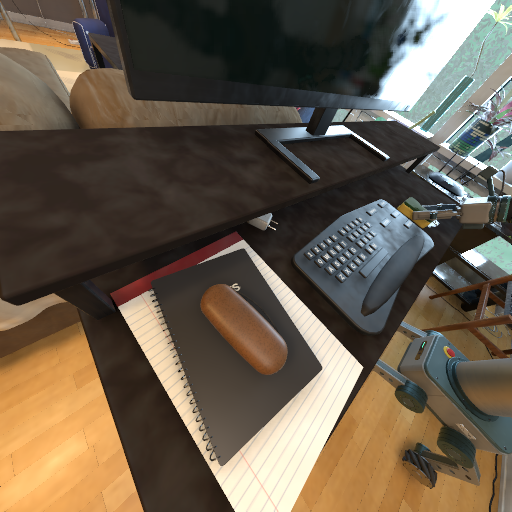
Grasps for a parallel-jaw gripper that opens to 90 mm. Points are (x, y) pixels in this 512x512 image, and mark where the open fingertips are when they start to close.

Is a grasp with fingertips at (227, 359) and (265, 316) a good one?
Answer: Yes

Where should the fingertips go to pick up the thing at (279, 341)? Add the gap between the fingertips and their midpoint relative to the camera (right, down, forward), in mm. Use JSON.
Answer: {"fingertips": [[220, 351], [258, 309]], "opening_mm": 70, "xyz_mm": [-19, 92, 233]}

